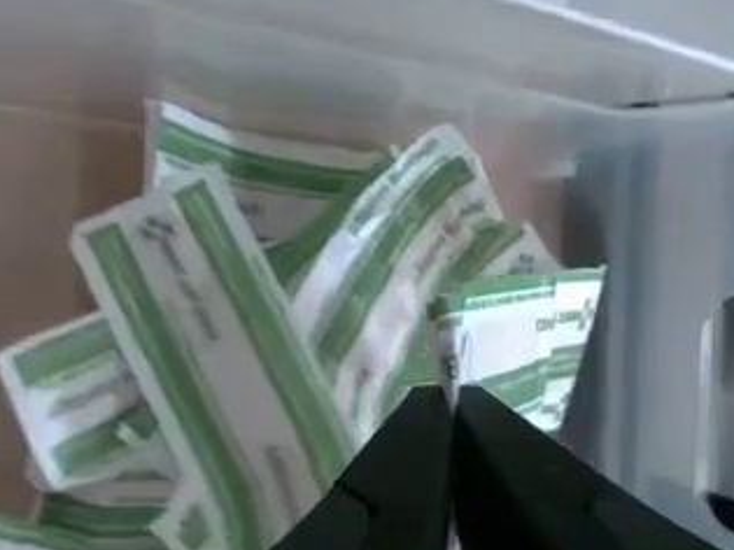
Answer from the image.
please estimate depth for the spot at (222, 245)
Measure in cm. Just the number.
15.6
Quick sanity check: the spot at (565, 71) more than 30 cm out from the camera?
no
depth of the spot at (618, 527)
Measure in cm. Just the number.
6.4
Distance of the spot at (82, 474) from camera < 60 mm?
no
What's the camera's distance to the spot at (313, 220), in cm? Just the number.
17.3
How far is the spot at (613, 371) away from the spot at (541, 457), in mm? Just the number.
143
